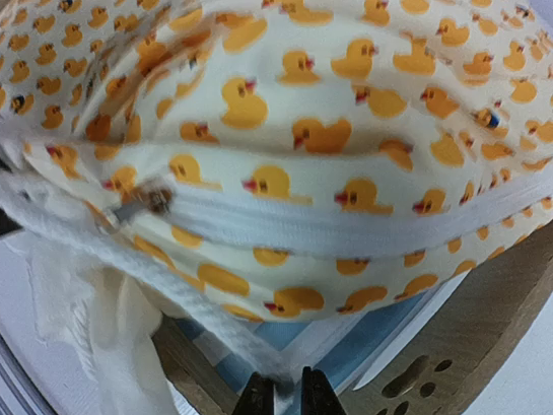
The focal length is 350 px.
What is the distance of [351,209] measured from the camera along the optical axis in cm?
9.9

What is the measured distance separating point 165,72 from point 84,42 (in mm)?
123

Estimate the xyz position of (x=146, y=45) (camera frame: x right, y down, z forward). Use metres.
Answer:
(-0.054, -0.067, 0.128)

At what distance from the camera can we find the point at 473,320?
6.71 inches

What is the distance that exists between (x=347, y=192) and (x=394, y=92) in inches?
1.57

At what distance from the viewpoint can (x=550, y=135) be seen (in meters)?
0.128

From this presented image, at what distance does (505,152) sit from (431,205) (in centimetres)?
5.7

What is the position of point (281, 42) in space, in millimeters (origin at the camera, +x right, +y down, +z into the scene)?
(1, -55, 107)

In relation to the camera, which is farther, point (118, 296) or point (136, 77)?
point (136, 77)

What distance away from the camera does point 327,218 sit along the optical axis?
9.7 centimetres

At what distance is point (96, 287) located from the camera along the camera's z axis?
10.0cm

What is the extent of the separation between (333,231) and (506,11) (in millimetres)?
174

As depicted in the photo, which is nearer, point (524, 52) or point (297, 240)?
point (297, 240)

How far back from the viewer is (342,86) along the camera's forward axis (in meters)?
0.105

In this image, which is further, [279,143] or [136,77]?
[136,77]

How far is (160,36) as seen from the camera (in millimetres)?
126

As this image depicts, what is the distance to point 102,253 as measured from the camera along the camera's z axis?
9.0 cm

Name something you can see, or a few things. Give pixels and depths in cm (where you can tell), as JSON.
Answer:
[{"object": "white cord", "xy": [201, 316]}, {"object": "striped mattress", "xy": [374, 336], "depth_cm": 18.1}, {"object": "paw-print end board", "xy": [496, 321], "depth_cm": 14.7}]
